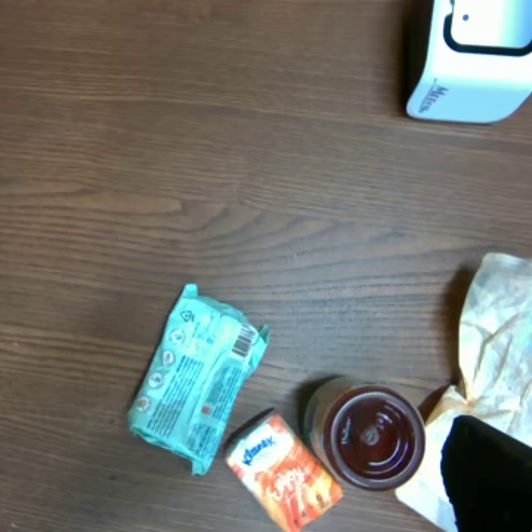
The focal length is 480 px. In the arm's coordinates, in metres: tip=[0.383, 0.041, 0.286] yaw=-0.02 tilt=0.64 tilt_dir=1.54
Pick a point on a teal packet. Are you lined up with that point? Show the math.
Teal packet: pixel (210, 349)
Going straight down, the gripper lands at: (209, 377)
Gap right in the picture ≈ 0.001 m
Gap up in the picture ≈ 0.021 m
Picture right, in the arm's axes = (cos(yaw), sin(yaw)) = (cos(-0.02), sin(-0.02)) = (1.000, -0.020)
Picture up, in the arm's axes = (-sin(yaw), cos(yaw)) = (0.020, 1.000)
Move = gap right × picture right + gap up × picture up = 0.001 × (1.000, -0.020) + 0.021 × (0.020, 1.000) = (0.001, 0.021) m
Target = tip + move = (0.383, 0.041) + (0.001, 0.021) = (0.384, 0.062) m
Length of the move = √(0.001² + 0.021²) = 0.021 m
Lined up (within 0.02 m)? 0.021 ≥ 0.02, so no
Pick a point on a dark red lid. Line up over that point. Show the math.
Dark red lid: pixel (376, 436)
Going straight down, the gripper lands at: (209, 377)
Gap right in the picture ≈ 0.104 m
Gap up in the picture ≈ -0.032 m
Picture right, in the arm's axes = (cos(yaw), sin(yaw)) = (cos(-0.02), sin(-0.02)) = (1.000, -0.020)
Picture up, in the arm's axes = (-sin(yaw), cos(yaw)) = (0.020, 1.000)
Move = gap right × picture right + gap up × picture up = 0.104 × (1.000, -0.020) + (-0.032) × (0.020, 1.000) = (0.103, -0.034) m
Target = tip + move = (0.383, 0.041) + (0.103, -0.034) = (0.486, 0.007) m
Length of the move = √(0.103² + (-0.034)²) = 0.108 m
Lined up already (within 0.02 m)? 0.108 ≥ 0.02, so no
